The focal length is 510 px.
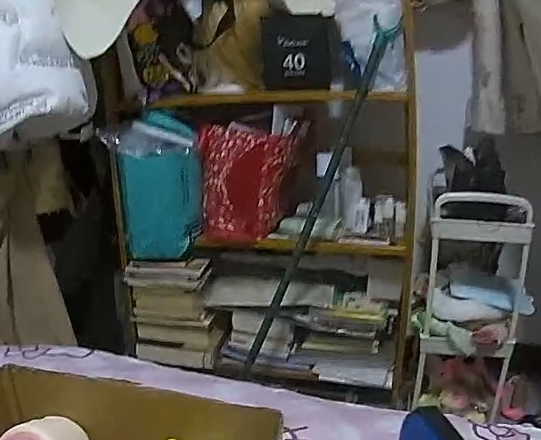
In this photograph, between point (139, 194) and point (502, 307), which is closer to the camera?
point (502, 307)

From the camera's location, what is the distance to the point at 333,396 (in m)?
1.19

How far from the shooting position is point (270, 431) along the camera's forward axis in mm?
347

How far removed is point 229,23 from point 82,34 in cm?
32.3

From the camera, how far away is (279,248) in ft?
3.71

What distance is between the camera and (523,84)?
1.07m

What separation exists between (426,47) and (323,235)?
551 millimetres

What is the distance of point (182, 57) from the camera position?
112.0 centimetres

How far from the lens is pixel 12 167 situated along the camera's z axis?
1.10 meters

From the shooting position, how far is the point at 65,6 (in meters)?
0.94

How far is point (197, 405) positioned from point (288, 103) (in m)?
0.82

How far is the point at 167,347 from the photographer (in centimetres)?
123.7

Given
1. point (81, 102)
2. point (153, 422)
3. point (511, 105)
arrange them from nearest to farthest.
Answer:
point (153, 422) < point (81, 102) < point (511, 105)

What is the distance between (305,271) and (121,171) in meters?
0.48

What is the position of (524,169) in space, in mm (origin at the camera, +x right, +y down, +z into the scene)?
(646, -134, 1185)

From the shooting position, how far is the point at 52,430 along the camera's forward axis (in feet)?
1.15

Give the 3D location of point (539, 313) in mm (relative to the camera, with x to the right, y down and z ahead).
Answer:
(761, 239, 1281)

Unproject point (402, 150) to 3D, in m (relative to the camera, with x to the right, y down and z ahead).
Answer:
(0.331, -0.174, 1.253)

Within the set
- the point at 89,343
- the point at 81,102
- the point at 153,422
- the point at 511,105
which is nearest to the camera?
the point at 153,422

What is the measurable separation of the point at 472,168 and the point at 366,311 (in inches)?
17.02

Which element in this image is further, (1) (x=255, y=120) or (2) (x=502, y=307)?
(1) (x=255, y=120)

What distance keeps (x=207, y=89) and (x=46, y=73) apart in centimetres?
38.7

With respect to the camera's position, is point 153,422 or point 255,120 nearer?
point 153,422
